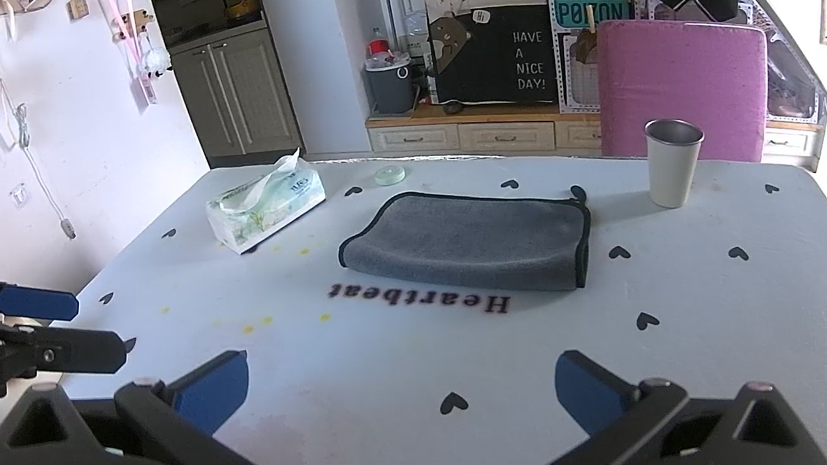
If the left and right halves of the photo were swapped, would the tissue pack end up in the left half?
No
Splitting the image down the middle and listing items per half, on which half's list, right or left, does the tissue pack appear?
Left
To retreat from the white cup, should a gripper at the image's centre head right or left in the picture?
Left
